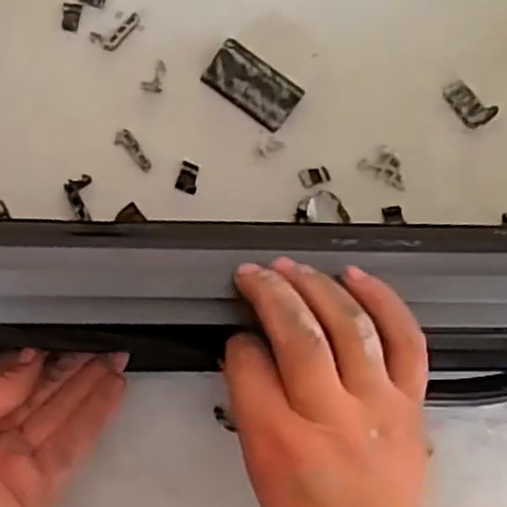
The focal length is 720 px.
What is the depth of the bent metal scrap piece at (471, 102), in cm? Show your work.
Edge pixels: (443, 88), (489, 121)
Physical span ~ 3.4 cm
Span in the image = sqrt((489 - 443)**2 + (121 - 88)**2) = 57 px
Distance = focal length * physical span / span in the image = 720 * 3.4 / 57 = 42.9 cm
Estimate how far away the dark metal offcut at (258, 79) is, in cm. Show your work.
Edge pixels: (213, 57), (290, 114)
Physical span ~ 5.7 cm
Span in the image = sqrt((290 - 213)**2 + (114 - 57)**2) = 96 px
Distance = focal length * physical span / span in the image = 720 * 5.7 / 96 = 42.8 cm
